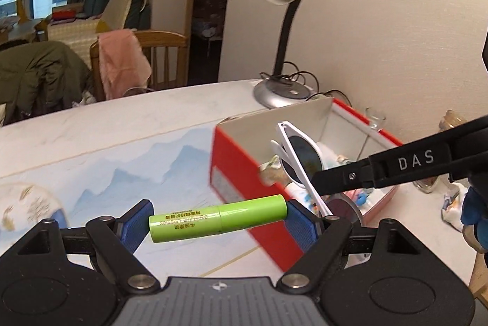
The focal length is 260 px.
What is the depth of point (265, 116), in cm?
40.1
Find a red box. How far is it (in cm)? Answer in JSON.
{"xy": [239, 132], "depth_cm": 38.5}
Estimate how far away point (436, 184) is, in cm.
42.7
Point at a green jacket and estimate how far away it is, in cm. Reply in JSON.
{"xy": [37, 78], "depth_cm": 96.8}
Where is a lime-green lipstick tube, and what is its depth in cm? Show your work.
Location: (216, 220)
Edges: (216, 205), (220, 233)
Size in the image = sqrt((220 - 216)^2 + (233 - 205)^2) = 28 px
Actual size ≈ 1.5 cm
Distance from the camera = focal length * actual size / size in the image = 260 * 1.5 / 28 = 13.9 cm
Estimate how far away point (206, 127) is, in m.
0.544
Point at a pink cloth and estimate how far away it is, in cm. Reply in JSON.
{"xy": [125, 67], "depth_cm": 107.3}
